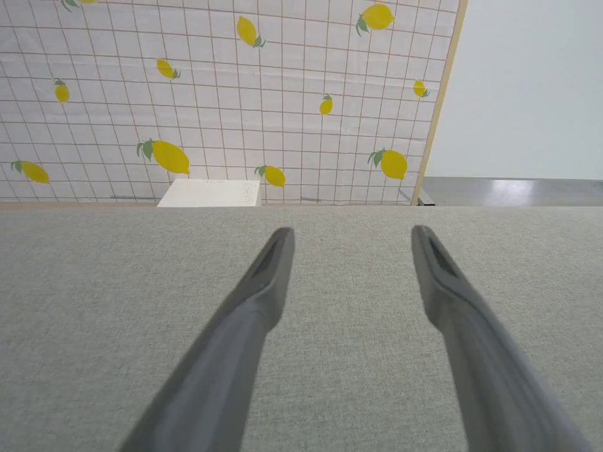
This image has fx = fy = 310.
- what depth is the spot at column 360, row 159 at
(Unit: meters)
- 0.849 m
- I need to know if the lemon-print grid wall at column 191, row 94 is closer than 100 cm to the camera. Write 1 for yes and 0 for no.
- 1
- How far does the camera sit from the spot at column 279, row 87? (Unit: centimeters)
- 73.3 cm
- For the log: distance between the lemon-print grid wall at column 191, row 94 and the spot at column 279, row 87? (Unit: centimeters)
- 20.7 cm
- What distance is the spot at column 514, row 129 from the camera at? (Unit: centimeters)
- 98.1 cm
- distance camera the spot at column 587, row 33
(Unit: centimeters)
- 79.9 cm
